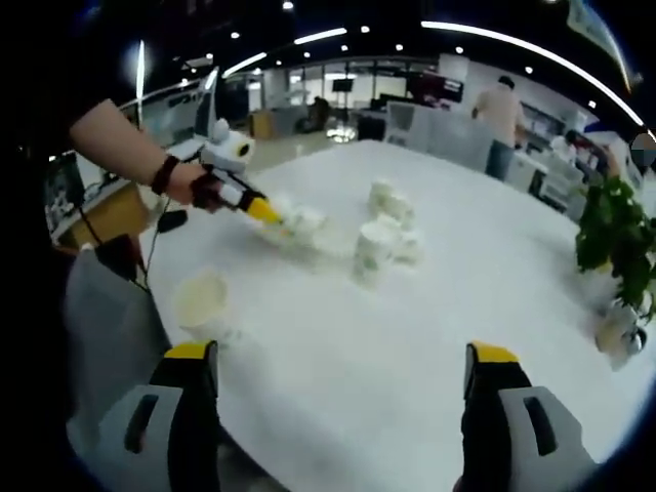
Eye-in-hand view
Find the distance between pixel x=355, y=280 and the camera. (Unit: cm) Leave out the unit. 33.1
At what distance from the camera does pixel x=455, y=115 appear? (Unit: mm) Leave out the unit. 817
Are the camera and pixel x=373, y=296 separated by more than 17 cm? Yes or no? yes
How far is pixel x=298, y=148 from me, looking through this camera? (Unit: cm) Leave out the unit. 386.3
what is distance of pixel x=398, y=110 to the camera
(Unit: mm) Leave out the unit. 1729
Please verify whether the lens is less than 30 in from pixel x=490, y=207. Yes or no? yes
